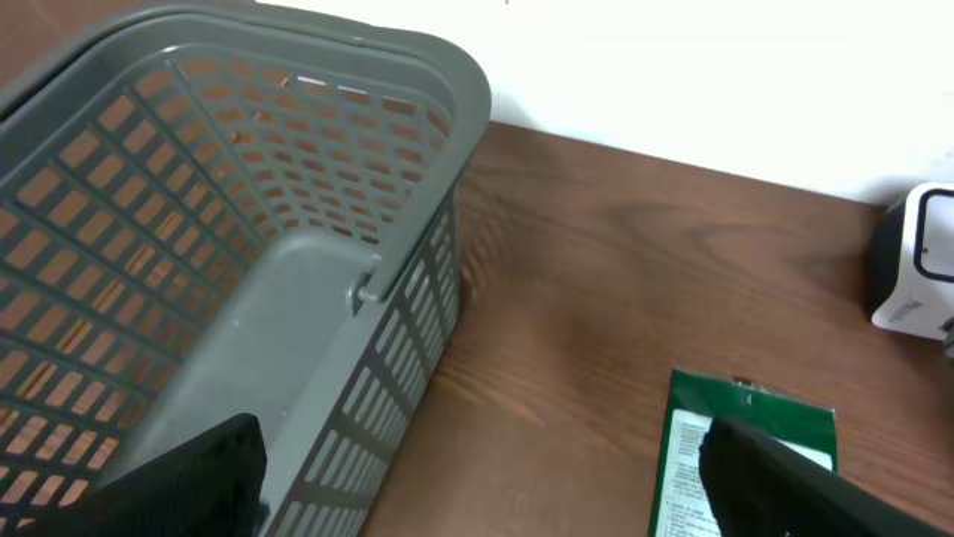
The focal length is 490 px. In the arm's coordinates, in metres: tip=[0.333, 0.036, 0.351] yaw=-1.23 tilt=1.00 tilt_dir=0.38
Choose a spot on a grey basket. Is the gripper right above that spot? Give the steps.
Grey basket: at (298, 178)
Going straight down, the gripper lands at: (502, 532)
Offset right in the image ≈ -0.189 m
Offset up in the image ≈ 0.295 m
Image right, in the arm's axes = (cos(yaw), sin(yaw)) = (cos(-1.23), sin(-1.23)) = (0.334, -0.942)
Image up, in the arm's axes = (-sin(yaw), cos(yaw)) = (0.942, 0.334)
Move = offset right * image right + offset up * image up = -0.189 * (0.334, -0.942) + 0.295 * (0.942, 0.334) = (0.215, 0.277) m
New position = tip + move = (0.333, 0.036) + (0.215, 0.277) = (0.548, 0.313) m
Distance to move = sqrt(0.215^2 + 0.277^2) = 0.351 m
Lined up (within 0.02 m)? 0.351 >= 0.02, so no
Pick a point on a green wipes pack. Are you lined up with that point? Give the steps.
Green wipes pack: at (716, 399)
Going straight down, the gripper lands at: (502, 532)
Offset right in the image ≈ 0.198 m
Offset up in the image ≈ 0.108 m
Image right, in the arm's axes = (cos(yaw), sin(yaw)) = (cos(-1.23), sin(-1.23)) = (0.334, -0.942)
Image up, in the arm's axes = (-sin(yaw), cos(yaw)) = (0.942, 0.334)
Move = offset right * image right + offset up * image up = 0.198 * (0.334, -0.942) + 0.108 * (0.942, 0.334) = (0.168, -0.150) m
New position = tip + move = (0.333, 0.036) + (0.168, -0.150) = (0.501, -0.114) m
Distance to move = sqrt(0.168^2 + (-0.150)^2) = 0.225 m
Lined up (within 0.02 m)? 0.225 >= 0.02, so no
